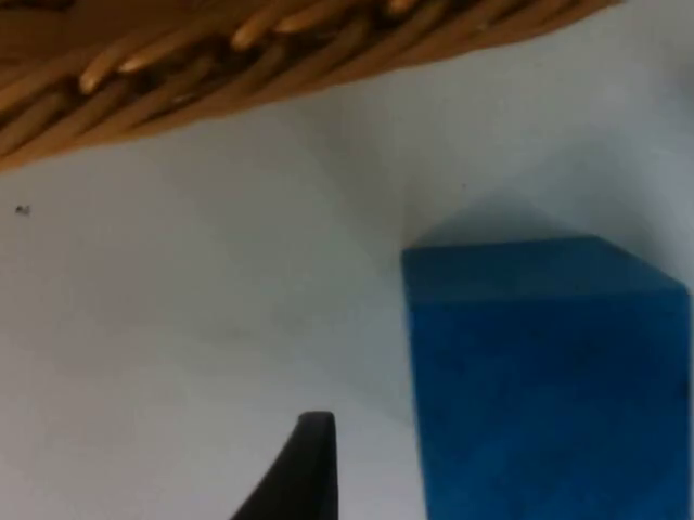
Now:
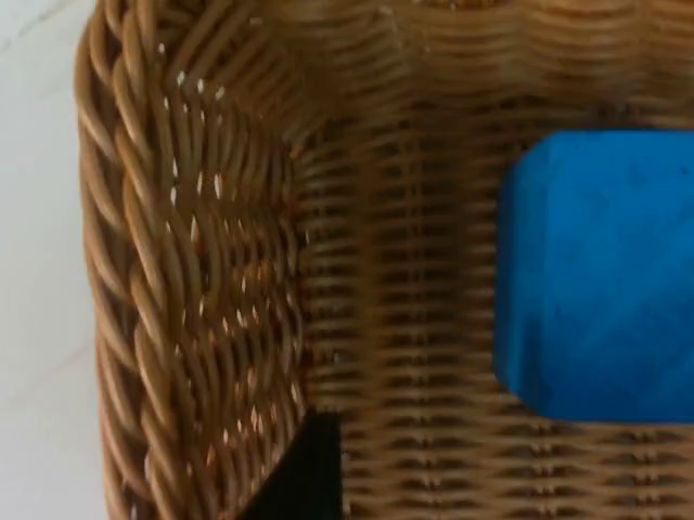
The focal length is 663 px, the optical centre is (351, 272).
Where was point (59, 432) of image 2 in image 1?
out of view
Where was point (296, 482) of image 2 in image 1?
on the gripper
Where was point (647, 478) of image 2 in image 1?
out of view
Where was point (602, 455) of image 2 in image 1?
out of view
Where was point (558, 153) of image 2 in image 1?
moved
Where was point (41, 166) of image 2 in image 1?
out of view
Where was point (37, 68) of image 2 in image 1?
out of view
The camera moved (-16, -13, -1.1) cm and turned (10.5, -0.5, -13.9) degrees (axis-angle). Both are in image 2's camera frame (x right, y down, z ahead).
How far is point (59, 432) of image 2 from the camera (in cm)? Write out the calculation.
In image 1: out of view, so can't triangulate
Estimated depth: about 20.4 cm
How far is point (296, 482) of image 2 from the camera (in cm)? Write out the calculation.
In image 1: it moves with the camera, so can't triangulate
Estimated depth: about 9.0 cm
